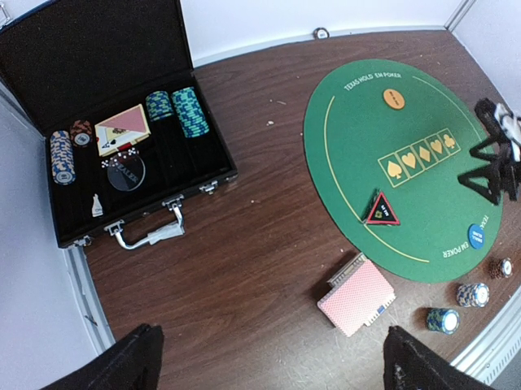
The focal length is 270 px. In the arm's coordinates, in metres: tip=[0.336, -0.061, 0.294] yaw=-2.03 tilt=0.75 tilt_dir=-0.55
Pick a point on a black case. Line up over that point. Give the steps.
Black case: pixel (80, 60)
Spot straight below the gripper: (252, 306)
Gap right in the picture ≈ -0.276 m
Gap up in the picture ≈ 0.322 m
Picture right, in the arm's axes = (cos(yaw), sin(yaw)) = (cos(-2.03), sin(-2.03)) = (-0.443, -0.896)
Picture up, in the arm's axes = (-sin(yaw), cos(yaw)) = (0.896, -0.443)
Move = gap right × picture right + gap up × picture up = -0.276 × (-0.443, -0.896) + 0.322 × (0.896, -0.443) = (0.411, 0.105) m
Target = tip + move = (0.336, -0.061) + (0.411, 0.105) = (0.747, 0.044) m
Distance to move = √(0.411² + 0.105²) = 0.424 m
Lined up already (within 0.02 m)? 0.424 ≥ 0.02, so no
